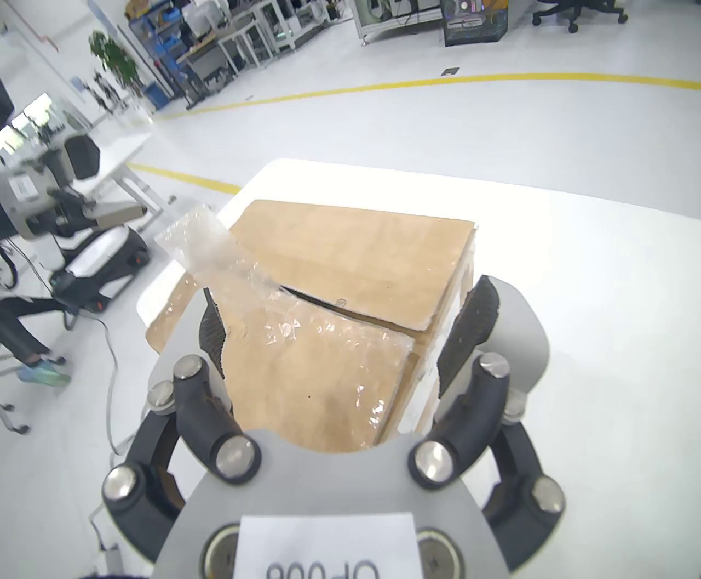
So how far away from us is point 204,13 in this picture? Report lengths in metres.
roughly 3.916 m
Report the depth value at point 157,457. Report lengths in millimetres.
roughly 71 mm
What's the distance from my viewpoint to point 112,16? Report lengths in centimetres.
roughly 401.5 cm
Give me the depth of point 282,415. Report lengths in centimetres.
roughly 19.9 cm
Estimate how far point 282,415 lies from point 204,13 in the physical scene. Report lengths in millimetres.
roughly 6171 mm
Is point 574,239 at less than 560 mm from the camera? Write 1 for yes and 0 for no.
1
